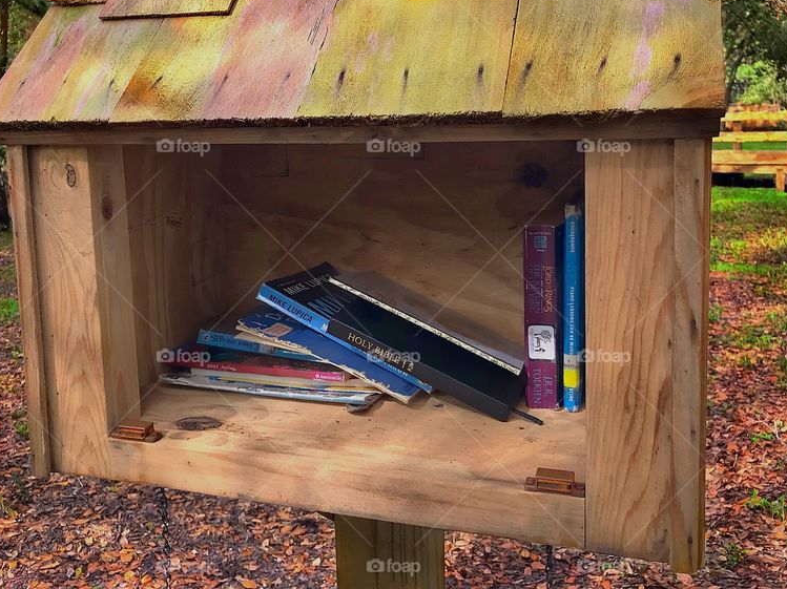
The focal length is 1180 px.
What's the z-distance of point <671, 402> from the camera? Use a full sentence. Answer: From the viewpoint of this photo, point <671, 402> is 97 cm away.
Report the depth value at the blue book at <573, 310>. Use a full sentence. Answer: The image puts the blue book at <573, 310> at a depth of 113 cm.
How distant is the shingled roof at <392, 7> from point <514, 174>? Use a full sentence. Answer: The vector from point <514, 174> to the shingled roof at <392, 7> has a length of 30 cm.
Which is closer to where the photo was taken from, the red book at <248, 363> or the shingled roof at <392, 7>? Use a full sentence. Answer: Measured from the camera, the closer of the red book at <248, 363> and the shingled roof at <392, 7> is the shingled roof.
